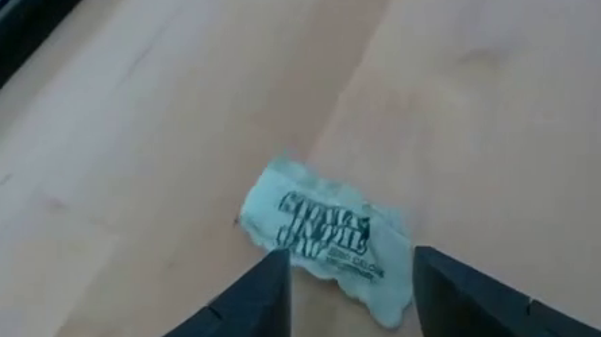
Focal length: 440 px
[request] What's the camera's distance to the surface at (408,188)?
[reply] 13 cm
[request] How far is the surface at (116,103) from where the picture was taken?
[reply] 18 cm
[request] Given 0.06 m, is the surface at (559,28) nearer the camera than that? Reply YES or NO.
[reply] NO
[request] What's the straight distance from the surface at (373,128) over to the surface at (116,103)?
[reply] 10 cm
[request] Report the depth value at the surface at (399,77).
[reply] 15 cm
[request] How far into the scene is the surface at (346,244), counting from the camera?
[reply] 12 cm
